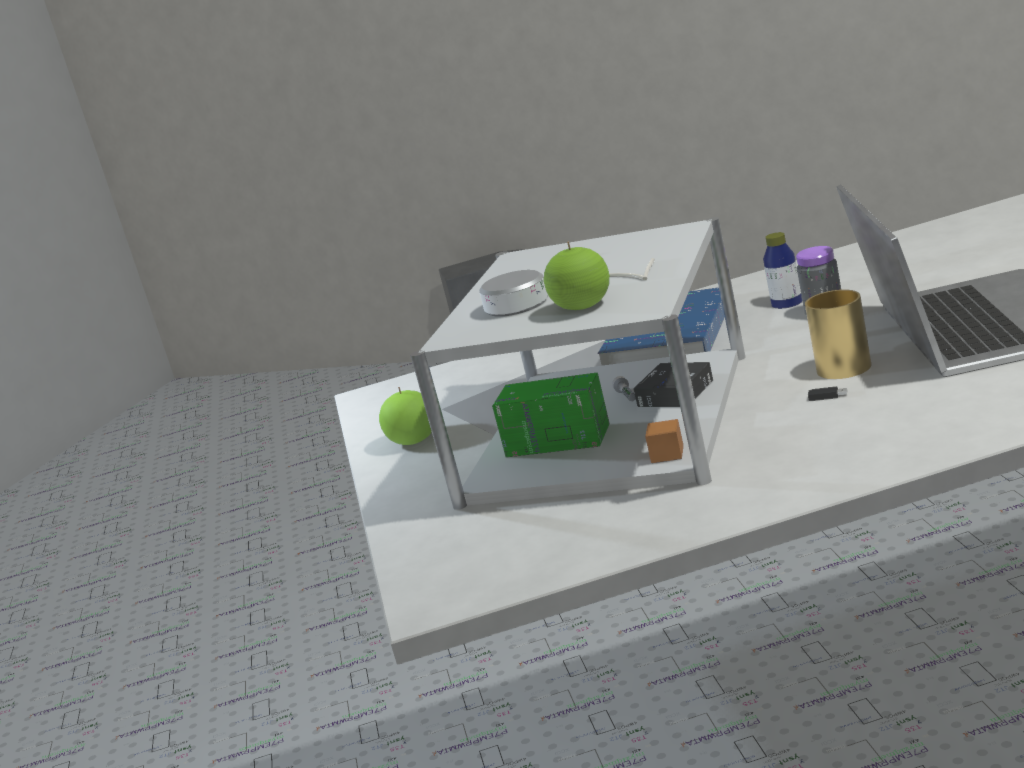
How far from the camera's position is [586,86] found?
15.195 feet

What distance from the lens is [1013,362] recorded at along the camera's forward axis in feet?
5.859

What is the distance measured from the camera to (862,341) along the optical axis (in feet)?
6.104

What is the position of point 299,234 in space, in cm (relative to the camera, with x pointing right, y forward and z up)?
(-82.6, 538.2, 58.1)

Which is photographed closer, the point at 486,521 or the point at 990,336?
the point at 486,521

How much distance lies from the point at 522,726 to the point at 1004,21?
98.82 inches

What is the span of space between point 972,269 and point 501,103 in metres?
2.859

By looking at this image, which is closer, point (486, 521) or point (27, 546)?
point (486, 521)

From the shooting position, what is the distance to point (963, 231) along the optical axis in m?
2.330

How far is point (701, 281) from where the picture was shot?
15.580ft

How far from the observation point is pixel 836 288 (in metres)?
2.083

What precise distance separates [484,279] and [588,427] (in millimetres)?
288

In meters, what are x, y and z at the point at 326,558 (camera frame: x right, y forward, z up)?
(-0.526, 3.921, -0.494)

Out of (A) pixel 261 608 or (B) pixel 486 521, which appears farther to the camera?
(A) pixel 261 608

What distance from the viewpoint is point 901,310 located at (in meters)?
1.905

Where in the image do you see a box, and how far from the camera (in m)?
(551,415), 1.807 m

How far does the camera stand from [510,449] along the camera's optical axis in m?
1.842

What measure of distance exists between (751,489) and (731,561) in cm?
177.5
